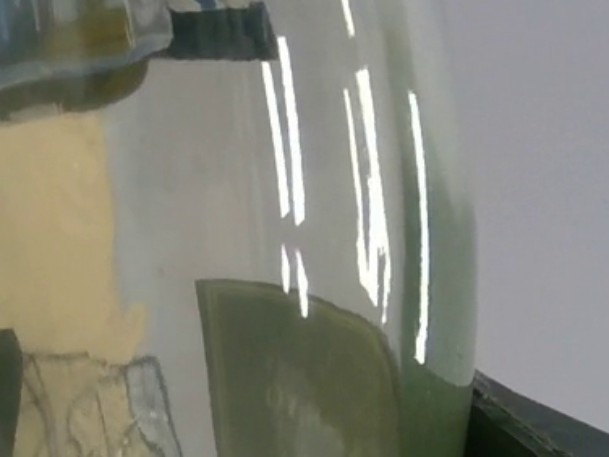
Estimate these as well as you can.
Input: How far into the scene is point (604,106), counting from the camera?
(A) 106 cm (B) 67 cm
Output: (B)
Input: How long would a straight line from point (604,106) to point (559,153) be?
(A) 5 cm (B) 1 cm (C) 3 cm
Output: (A)
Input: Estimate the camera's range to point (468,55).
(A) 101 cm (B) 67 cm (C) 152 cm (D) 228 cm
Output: (B)
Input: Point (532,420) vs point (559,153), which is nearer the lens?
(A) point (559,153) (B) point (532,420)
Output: (B)
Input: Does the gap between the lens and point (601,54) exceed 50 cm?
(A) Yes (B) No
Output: (A)
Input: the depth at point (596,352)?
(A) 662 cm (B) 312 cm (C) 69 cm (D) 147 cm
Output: (C)
